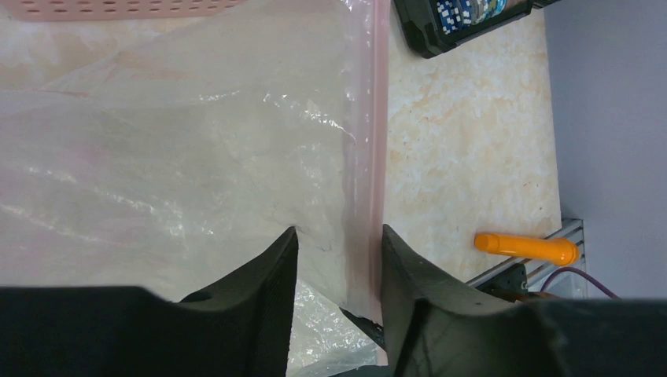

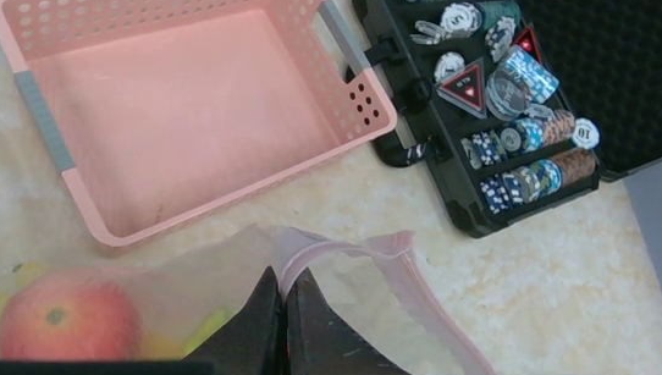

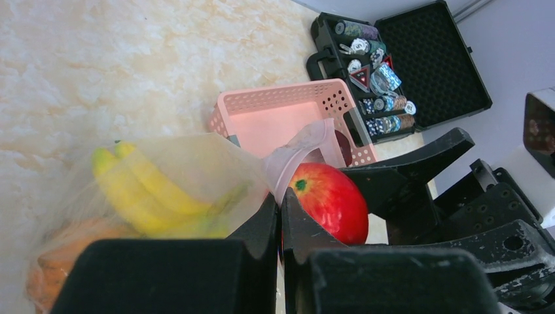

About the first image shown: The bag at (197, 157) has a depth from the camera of 29.3 cm.
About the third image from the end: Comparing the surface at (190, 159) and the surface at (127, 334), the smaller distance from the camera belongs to the surface at (127, 334).
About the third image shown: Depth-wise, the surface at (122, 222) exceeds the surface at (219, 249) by 29.1 cm.
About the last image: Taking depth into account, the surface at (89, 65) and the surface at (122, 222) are 23.3 cm apart.
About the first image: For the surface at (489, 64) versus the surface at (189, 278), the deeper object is the surface at (489, 64).
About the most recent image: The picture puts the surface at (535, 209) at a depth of 15.7 cm.
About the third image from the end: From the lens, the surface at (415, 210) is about 44.4 cm away.
